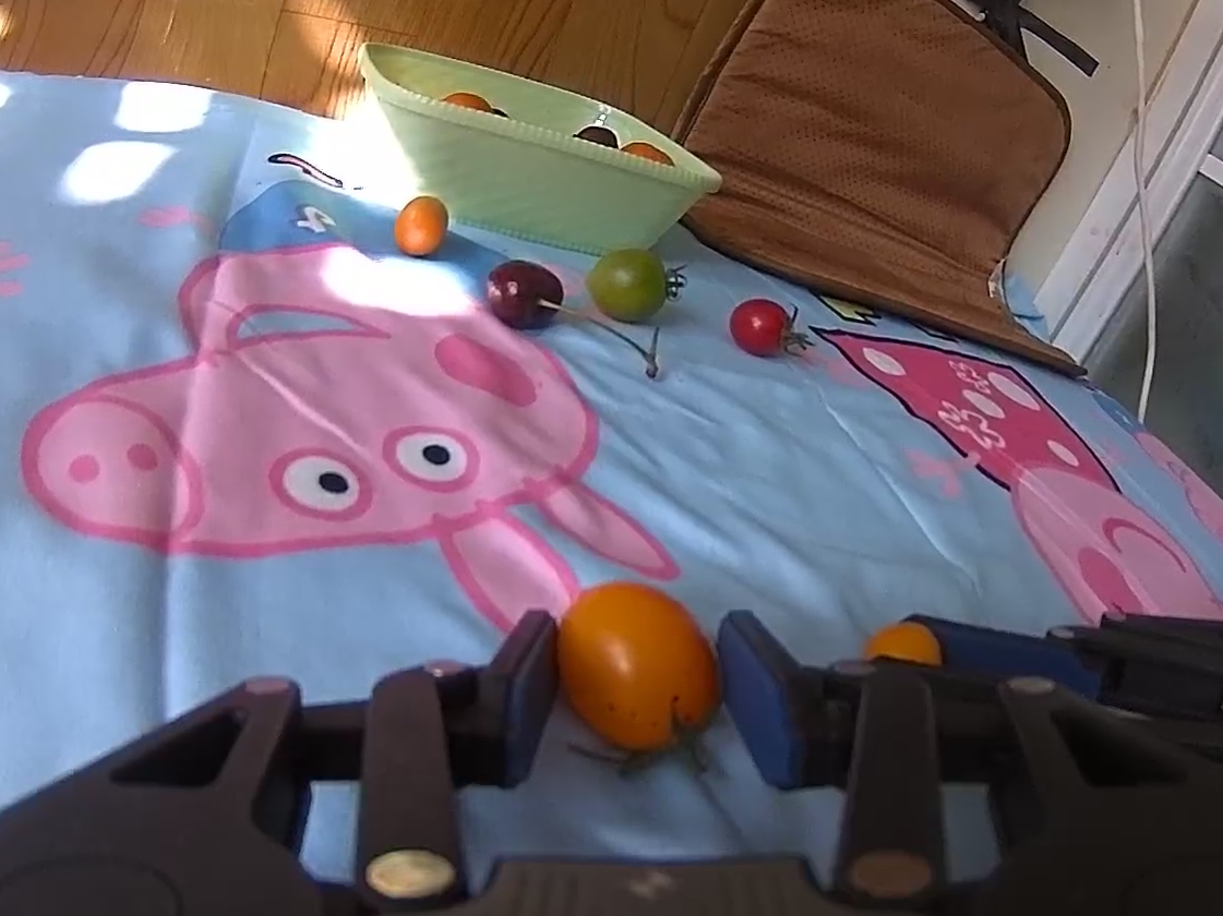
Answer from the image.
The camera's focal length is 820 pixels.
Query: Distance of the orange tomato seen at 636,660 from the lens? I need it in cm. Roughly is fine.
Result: 14 cm
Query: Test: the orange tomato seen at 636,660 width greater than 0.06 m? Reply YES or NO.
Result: NO
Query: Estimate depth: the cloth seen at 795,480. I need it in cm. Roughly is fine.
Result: 27 cm
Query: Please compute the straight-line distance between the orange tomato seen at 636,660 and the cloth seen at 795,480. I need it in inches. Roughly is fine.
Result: 6 in
